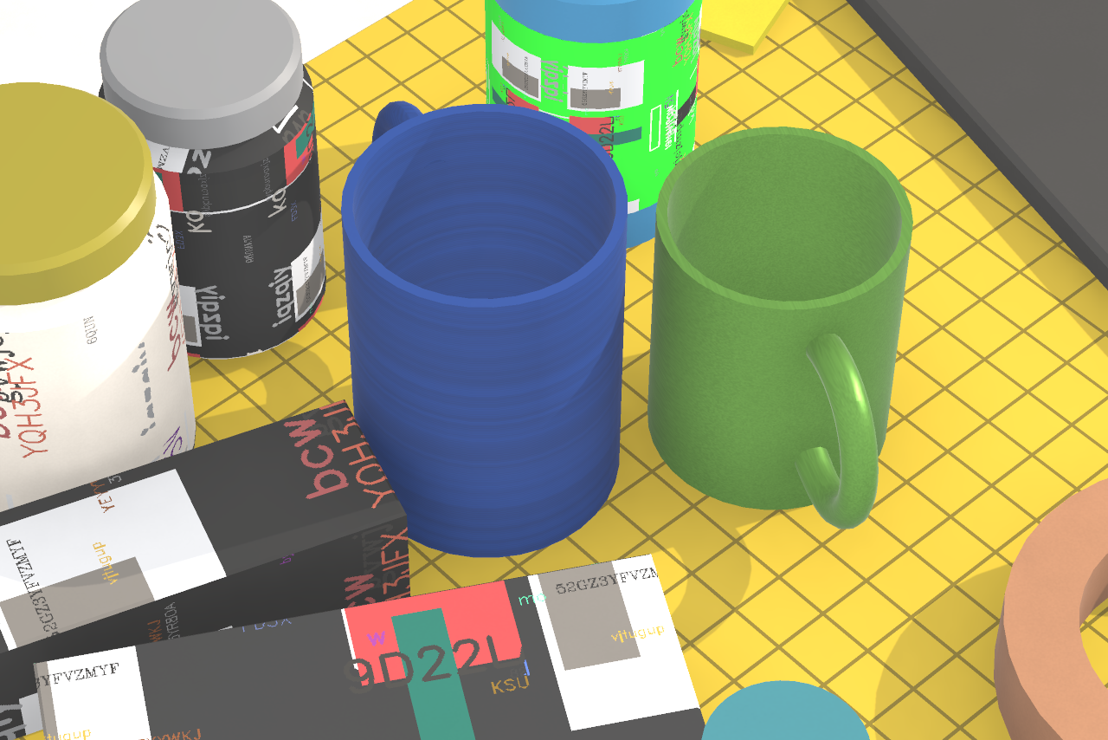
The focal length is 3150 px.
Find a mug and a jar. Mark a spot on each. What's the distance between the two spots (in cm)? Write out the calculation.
Mug: pixel (487, 375), depth ~ 81.9 cm
Jar: pixel (228, 162), depth ~ 86.1 cm
Gap in the image plane ~ 9.2 cm
Depth gap = 86.1 - 81.9 = 4.2 cm
Total distance = sqrt(gap in the image plane**2 + depth gap**2) = sqrt(9.2**2 + 4.2**2) = 10.1 cm
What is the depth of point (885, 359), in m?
0.863
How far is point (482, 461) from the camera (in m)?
0.845
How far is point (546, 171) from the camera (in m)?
0.858
